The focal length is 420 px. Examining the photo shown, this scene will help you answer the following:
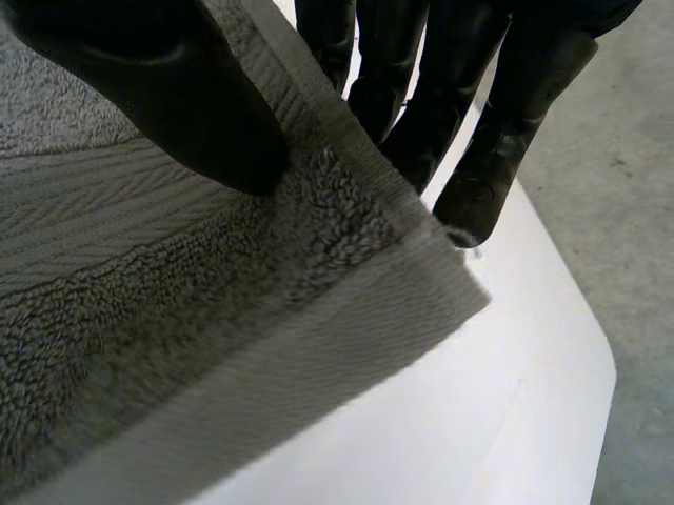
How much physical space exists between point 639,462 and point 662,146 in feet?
1.408

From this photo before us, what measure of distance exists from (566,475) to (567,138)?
0.370 meters

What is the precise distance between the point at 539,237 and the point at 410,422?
35.8 cm

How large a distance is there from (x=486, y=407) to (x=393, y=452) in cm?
10.9

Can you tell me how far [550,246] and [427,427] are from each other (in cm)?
36.4

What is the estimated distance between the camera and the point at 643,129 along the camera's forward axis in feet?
1.486

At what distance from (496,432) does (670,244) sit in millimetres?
340

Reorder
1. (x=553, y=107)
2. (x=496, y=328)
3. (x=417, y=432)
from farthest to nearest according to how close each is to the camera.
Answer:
(x=553, y=107), (x=496, y=328), (x=417, y=432)

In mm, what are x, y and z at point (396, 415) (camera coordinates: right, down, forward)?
(38, 101, 251)

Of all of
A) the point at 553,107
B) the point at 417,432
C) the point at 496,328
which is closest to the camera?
the point at 417,432

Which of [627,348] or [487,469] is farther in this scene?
[627,348]

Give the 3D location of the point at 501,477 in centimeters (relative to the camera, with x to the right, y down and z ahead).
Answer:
(12.2, 16.5, 29.7)

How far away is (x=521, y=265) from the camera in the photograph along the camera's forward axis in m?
0.451

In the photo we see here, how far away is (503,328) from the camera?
0.372 meters

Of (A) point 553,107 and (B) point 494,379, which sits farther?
(A) point 553,107

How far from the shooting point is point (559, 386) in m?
0.405

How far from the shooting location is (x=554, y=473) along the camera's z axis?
0.345 metres

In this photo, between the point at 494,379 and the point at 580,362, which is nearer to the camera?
the point at 494,379

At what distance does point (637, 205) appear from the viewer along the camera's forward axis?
478mm

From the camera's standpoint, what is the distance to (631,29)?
43.3 cm

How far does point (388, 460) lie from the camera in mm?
235

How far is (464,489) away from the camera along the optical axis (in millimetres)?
268

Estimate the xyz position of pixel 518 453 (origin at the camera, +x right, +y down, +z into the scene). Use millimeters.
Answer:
(144, 160, 320)
